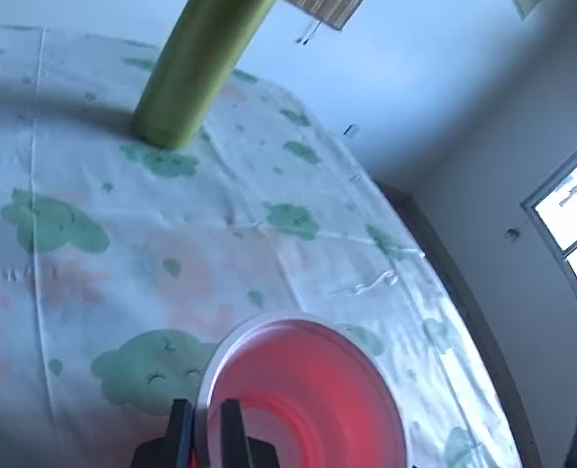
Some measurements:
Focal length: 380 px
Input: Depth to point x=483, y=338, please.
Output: About 270.3 cm from the camera.
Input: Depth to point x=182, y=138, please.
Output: About 30.8 cm from the camera.
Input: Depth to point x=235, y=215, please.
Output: About 29.1 cm from the camera.
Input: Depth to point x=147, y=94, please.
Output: About 28.5 cm from the camera.
